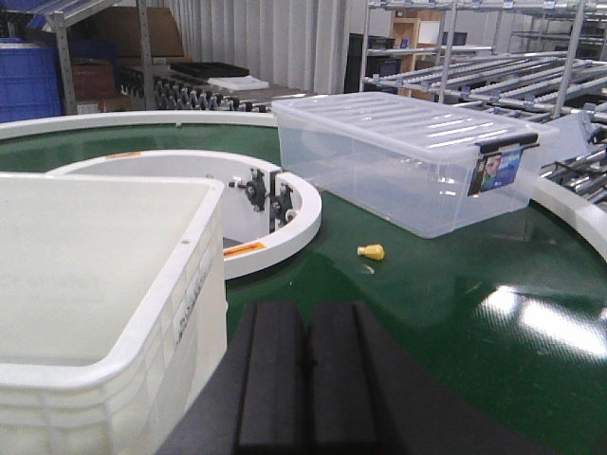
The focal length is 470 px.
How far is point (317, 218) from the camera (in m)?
0.865
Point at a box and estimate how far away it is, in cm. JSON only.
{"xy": [415, 161], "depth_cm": 83.6}
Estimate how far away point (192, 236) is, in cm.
35.9
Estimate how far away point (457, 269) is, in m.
0.761
